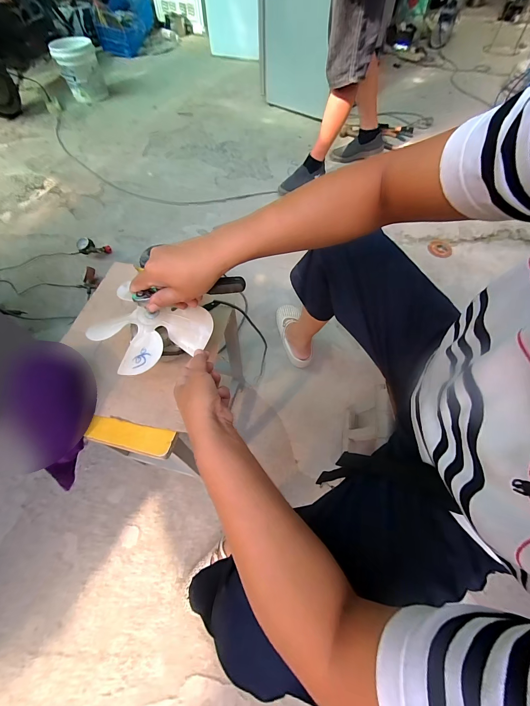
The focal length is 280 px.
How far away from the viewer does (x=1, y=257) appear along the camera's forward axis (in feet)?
3.974

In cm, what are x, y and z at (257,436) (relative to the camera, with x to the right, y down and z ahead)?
(-2.2, 24.8, 84.0)

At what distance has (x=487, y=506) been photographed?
0.669 feet

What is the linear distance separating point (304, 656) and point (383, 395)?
1.485 ft

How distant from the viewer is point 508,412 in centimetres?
21.4

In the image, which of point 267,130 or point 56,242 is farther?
point 267,130

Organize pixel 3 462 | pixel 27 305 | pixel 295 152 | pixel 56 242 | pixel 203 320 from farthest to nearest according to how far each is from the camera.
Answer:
pixel 295 152
pixel 56 242
pixel 27 305
pixel 3 462
pixel 203 320

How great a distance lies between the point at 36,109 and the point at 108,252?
5.176 feet

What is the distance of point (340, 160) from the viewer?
151.9 centimetres

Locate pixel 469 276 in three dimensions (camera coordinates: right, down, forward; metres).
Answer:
(0.783, -0.292, 1.089)

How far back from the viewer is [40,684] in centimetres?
57.4

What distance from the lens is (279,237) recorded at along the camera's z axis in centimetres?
32.6

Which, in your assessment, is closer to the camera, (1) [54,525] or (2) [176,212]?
(1) [54,525]

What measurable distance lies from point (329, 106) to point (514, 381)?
1.380 m

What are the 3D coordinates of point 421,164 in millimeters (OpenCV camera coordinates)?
(148, -179, 270)

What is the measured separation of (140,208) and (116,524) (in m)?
1.302

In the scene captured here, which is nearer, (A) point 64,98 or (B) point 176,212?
(B) point 176,212

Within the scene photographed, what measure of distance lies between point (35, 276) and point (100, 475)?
2.740ft

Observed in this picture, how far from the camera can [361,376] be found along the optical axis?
3.070 feet

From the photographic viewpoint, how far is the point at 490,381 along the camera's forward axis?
0.230 meters

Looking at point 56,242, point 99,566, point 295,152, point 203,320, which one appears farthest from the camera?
point 295,152

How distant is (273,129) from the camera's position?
5.711 ft

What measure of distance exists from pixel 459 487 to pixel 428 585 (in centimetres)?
17.6
